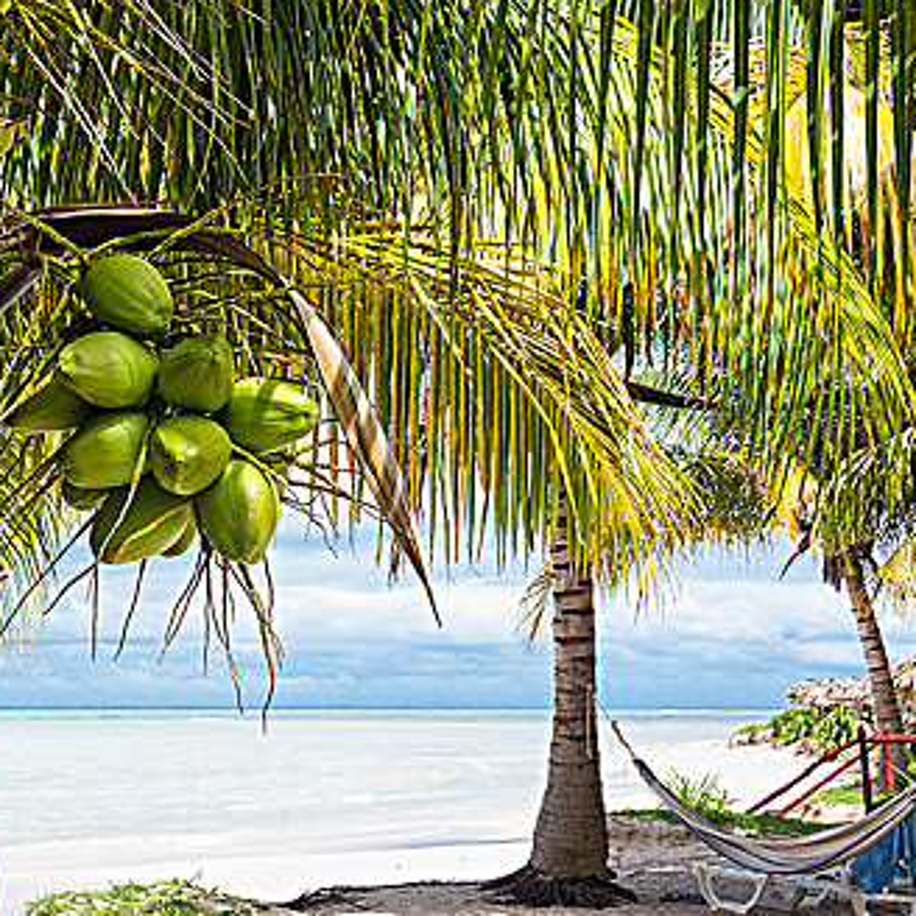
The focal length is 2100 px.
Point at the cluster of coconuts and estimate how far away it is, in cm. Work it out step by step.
Location: (163, 425)
Opposite edges: (76, 286), (249, 562)
Apparent span = sqrt((249 - 76)**2 + (562 - 286)**2) = 326 px
Actual span ~ 65.6 cm
Depth = focal length * actual span / apparent span = 2100 * 65.6 / 326 = 422.6 cm
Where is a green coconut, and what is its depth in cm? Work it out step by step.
Location: (238, 512)
Opposite edges: (238, 562), (241, 459)
Apparent span = sqrt((241 - 238)**2 + (562 - 459)**2) = 103 px
Actual span ~ 20.6 cm
Depth = focal length * actual span / apparent span = 2100 * 20.6 / 103 = 420.0 cm
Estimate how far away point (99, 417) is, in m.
4.281
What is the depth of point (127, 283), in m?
4.299
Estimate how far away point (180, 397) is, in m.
4.220
